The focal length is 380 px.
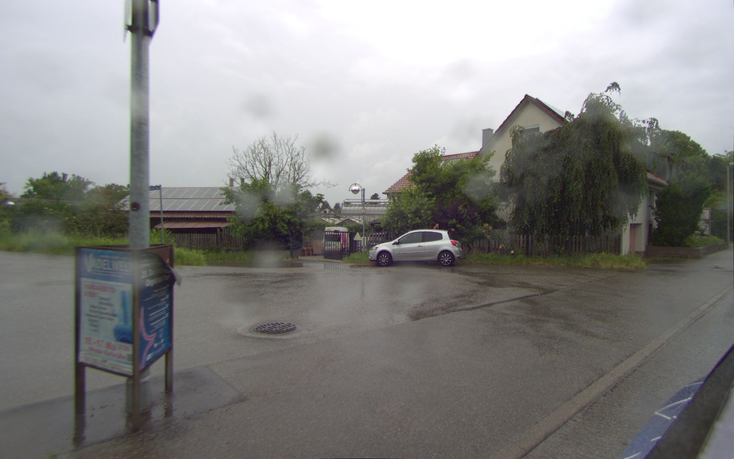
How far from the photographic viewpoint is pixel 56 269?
10.2m

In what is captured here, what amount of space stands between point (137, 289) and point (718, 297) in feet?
40.9

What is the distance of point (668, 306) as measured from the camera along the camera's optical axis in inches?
285

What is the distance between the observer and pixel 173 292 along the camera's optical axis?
306 inches

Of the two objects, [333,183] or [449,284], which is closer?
[449,284]

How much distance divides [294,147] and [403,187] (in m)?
13.0

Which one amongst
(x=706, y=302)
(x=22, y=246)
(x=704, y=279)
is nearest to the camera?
(x=706, y=302)

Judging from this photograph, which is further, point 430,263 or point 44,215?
point 44,215

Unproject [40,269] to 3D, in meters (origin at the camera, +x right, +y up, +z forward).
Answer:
(-8.53, -1.12, 10.07)

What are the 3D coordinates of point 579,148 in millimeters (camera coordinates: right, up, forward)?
(8929, 3006, 15606)

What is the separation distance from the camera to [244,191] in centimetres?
2036

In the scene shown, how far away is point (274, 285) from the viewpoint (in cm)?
897

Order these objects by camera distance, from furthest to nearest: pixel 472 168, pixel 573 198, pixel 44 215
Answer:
pixel 44 215 > pixel 472 168 > pixel 573 198

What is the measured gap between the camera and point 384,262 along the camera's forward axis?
16.0 m

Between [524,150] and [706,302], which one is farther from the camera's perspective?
[524,150]

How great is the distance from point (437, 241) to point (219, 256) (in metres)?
12.1

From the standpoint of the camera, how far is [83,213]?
76.4 ft

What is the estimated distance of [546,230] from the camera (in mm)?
18085

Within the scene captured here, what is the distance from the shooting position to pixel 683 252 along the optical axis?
19812 millimetres

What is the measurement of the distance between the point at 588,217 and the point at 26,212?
33310 mm

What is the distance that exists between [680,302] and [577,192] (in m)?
8.30

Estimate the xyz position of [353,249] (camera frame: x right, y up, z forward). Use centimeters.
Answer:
(-46, -124, 1983)

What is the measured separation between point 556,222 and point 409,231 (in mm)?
6730
